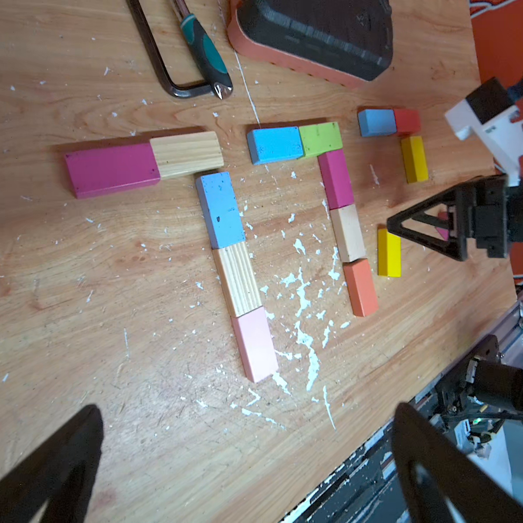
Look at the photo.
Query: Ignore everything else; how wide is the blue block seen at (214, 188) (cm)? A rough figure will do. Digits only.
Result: 3
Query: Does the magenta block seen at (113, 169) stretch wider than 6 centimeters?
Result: No
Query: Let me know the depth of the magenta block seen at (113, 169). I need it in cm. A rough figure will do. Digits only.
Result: 21
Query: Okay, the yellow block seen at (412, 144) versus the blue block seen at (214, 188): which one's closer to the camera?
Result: blue block
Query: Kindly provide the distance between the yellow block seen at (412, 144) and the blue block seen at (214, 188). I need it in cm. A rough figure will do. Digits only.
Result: 32
